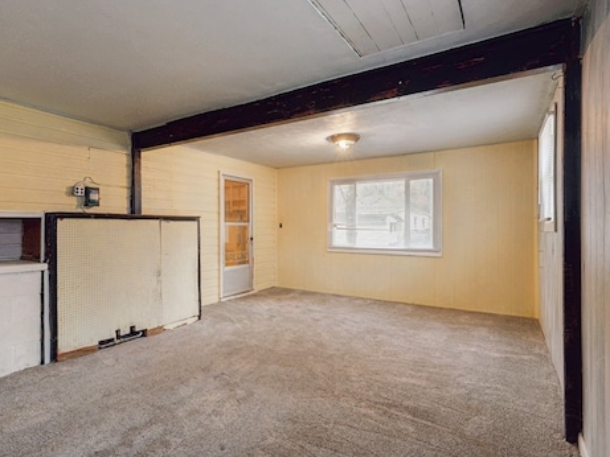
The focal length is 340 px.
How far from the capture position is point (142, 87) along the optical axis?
2.81 metres

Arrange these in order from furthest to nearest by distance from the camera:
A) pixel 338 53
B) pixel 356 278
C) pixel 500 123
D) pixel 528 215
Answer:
pixel 356 278 > pixel 528 215 > pixel 500 123 > pixel 338 53

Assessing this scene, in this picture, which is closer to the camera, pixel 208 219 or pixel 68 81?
pixel 68 81

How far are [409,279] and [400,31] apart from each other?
13.7ft

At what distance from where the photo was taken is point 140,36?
2.03m

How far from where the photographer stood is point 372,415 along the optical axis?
7.57ft

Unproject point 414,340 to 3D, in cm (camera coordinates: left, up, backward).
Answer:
(-112, -117, -383)

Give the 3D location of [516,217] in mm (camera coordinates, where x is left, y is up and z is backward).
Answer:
(-2788, 168, -4942)

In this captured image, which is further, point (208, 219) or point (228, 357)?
point (208, 219)

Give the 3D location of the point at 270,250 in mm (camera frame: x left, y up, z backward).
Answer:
(715, -409, -6682)

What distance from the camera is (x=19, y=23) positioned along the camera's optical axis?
5.95 feet

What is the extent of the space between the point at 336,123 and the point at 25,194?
3.29 m

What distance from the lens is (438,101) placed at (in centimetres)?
328

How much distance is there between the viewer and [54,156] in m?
3.34

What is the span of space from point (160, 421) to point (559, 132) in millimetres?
3408

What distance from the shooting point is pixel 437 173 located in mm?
5402

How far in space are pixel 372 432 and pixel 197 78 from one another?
9.18ft

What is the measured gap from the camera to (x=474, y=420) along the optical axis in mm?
2311

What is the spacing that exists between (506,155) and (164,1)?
473 cm

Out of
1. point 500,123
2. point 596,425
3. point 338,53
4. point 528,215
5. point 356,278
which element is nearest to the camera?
point 596,425

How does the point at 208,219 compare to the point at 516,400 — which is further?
the point at 208,219

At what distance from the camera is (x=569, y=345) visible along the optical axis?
2.14 meters

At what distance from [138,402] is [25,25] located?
2.52 metres
